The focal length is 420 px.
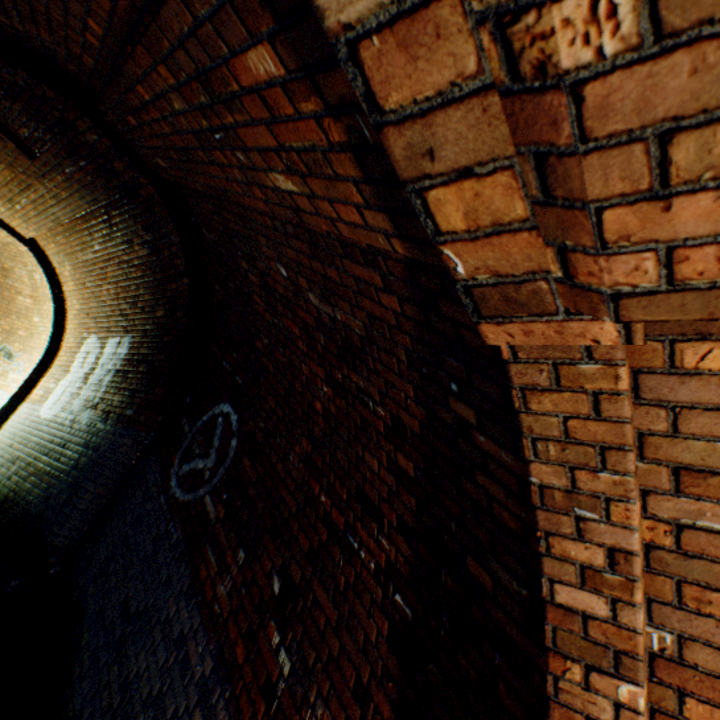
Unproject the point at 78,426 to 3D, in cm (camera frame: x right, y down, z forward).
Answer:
(-406, 93, 637)

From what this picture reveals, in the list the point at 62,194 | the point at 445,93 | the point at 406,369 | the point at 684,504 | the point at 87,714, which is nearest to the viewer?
the point at 445,93

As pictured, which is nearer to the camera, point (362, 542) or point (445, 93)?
point (445, 93)

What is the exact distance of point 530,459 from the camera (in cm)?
120

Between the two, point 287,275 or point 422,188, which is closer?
point 422,188

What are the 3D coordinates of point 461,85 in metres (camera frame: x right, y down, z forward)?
(0.15, -0.39, 0.58)

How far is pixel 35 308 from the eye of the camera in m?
9.61

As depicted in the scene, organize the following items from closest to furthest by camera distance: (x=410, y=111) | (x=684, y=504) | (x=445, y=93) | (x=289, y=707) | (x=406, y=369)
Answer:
(x=445, y=93)
(x=410, y=111)
(x=684, y=504)
(x=406, y=369)
(x=289, y=707)

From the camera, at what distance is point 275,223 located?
2.55m

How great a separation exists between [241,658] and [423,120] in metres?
3.27

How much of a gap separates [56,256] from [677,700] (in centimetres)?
1021

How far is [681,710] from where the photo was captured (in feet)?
4.04

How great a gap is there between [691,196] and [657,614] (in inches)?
48.7

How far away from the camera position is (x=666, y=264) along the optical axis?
2.05 feet

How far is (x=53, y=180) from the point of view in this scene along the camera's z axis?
239 inches

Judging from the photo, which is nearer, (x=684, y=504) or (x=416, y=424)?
(x=684, y=504)

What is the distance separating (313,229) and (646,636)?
1986mm

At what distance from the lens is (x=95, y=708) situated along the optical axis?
3.23 meters

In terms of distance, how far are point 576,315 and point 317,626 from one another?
8.30 feet

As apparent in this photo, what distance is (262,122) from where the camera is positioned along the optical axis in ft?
4.23

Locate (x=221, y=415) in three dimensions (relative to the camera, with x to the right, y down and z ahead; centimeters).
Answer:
(-141, 56, 445)

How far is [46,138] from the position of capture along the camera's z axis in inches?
215

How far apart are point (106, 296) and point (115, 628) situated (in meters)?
5.66
